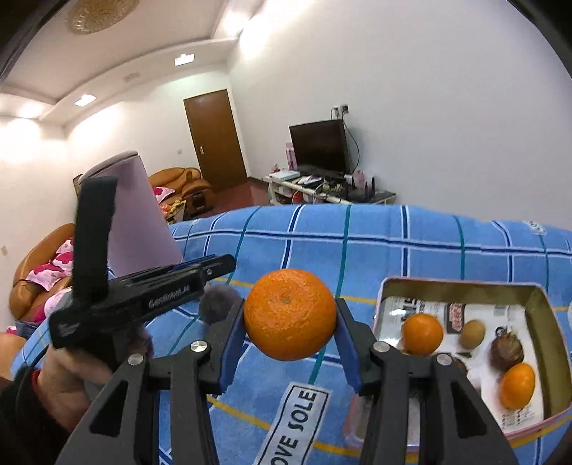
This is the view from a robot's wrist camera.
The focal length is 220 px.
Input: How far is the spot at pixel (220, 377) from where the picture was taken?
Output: It's about 6.2 centimetres away.
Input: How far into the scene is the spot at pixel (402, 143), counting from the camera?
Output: Roughly 120.8 centimetres from the viewpoint.
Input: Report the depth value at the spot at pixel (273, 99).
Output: The camera is 244.0 centimetres from the spot at pixel (273, 99).
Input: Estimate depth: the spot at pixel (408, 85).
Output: Maybe 95.6 centimetres.
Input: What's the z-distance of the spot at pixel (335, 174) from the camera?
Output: Maybe 172.8 centimetres.
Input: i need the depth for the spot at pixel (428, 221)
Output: 24.1 centimetres.
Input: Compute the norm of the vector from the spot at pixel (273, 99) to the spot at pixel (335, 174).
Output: Straight line: 152.5 centimetres.
